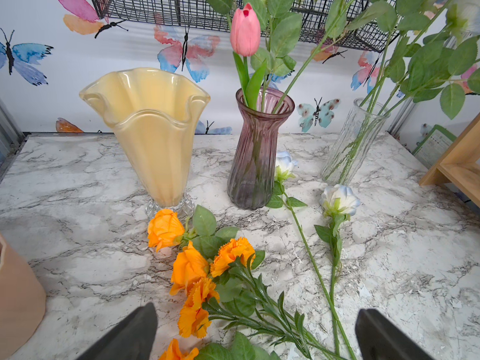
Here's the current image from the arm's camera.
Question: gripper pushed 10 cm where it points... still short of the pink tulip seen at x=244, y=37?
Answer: Yes

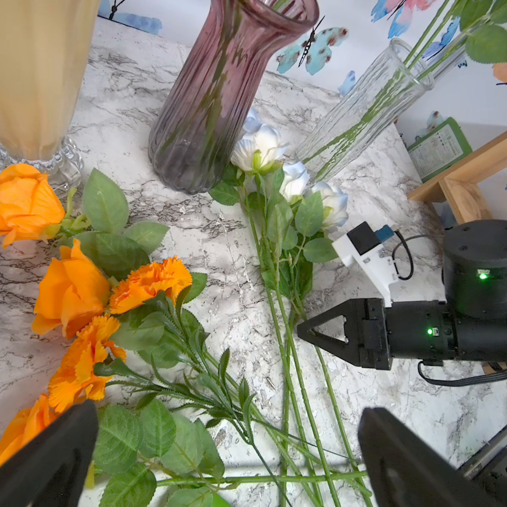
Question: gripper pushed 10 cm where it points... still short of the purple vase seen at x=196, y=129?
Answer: Yes

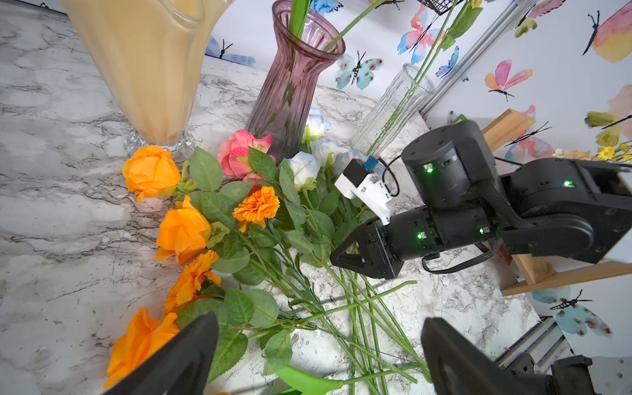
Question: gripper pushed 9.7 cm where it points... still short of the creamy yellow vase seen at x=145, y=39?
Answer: Yes

